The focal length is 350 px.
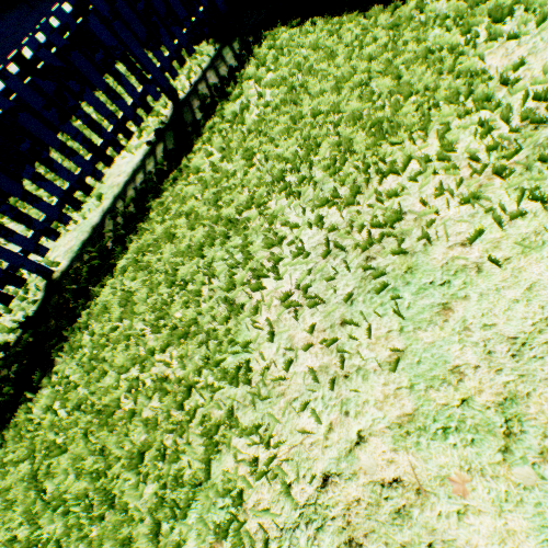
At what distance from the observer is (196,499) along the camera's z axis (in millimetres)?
2081

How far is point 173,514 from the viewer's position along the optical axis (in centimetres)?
209

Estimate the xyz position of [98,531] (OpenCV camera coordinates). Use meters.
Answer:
(-1.09, 1.61, 2.29)

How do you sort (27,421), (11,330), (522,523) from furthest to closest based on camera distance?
(11,330) > (27,421) > (522,523)

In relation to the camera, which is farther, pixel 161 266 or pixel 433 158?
pixel 161 266

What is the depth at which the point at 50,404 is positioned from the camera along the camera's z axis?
121 inches

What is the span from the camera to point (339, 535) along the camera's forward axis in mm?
1675

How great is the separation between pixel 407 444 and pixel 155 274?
7.85 ft

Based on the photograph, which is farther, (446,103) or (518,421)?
(446,103)

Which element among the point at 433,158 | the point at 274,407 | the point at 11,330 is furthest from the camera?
the point at 11,330

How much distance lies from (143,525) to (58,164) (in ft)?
11.4

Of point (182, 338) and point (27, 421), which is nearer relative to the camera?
point (182, 338)

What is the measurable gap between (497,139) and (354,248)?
45.4 inches

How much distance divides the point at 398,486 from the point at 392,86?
2785 mm

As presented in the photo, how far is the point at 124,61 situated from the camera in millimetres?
4063

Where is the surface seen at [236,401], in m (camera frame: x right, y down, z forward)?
(-0.23, 0.81, 2.27)

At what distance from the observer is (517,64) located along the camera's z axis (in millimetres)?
2300

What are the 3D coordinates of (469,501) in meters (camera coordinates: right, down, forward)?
(0.86, 1.00, 1.49)

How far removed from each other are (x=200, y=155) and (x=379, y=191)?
2.09 metres

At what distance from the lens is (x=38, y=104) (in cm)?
360

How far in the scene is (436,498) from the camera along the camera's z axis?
5.08 ft

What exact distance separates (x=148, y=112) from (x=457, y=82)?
3.50 metres

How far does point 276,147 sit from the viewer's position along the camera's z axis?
3202 millimetres
